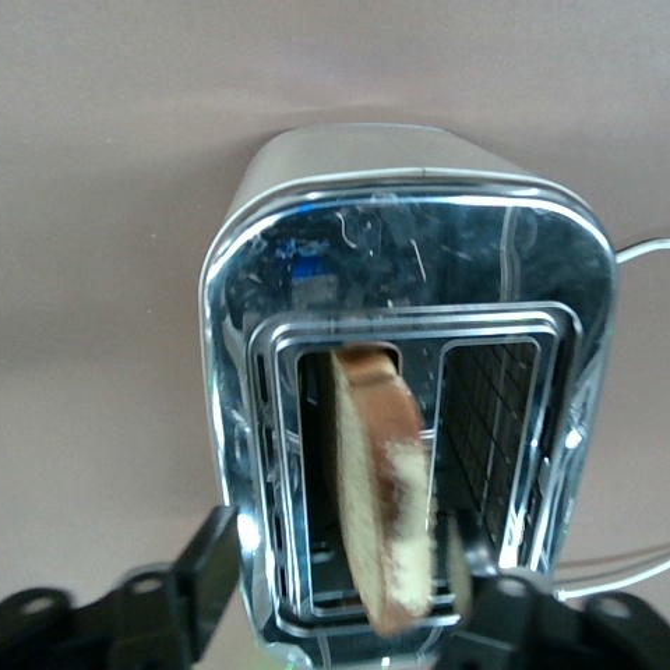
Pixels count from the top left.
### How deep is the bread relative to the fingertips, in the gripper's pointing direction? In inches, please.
approximately 0.4 in

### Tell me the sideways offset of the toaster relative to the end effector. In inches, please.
right by 0.8 in

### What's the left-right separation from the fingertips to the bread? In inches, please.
right by 0.4 in

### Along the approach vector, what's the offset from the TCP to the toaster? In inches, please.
approximately 1.0 in

